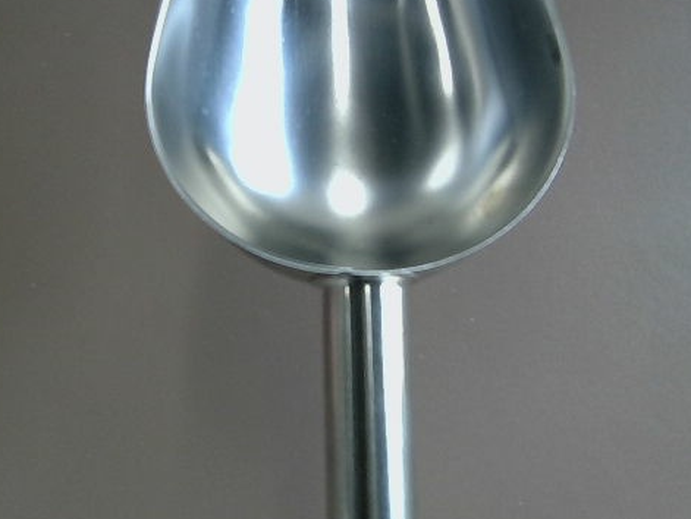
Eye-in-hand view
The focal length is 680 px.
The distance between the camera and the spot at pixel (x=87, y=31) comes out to 30.1 cm.
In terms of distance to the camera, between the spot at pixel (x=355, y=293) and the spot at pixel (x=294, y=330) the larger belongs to the spot at pixel (x=294, y=330).
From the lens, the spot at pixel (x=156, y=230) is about 30.5 cm away.
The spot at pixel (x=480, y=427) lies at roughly 31.2 cm from the camera.
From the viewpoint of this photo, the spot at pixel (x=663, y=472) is 31.6 cm away.
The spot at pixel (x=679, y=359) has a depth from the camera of 31.5 cm.
